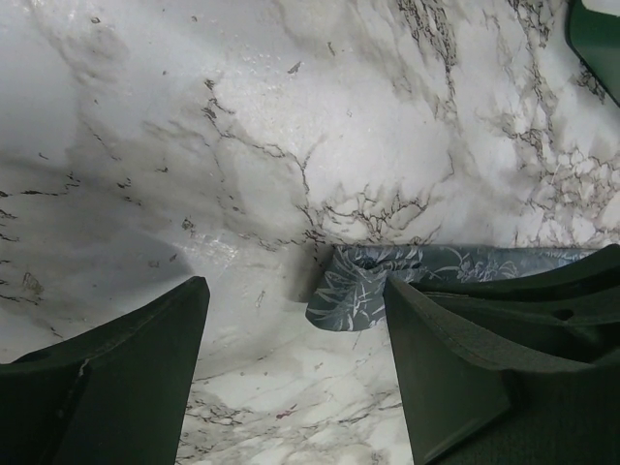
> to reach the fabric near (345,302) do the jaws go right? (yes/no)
Yes
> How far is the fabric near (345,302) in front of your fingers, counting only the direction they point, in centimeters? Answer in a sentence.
The forward offset of the fabric near (345,302) from the gripper's fingertips along the approach axis is 1.6 centimeters.
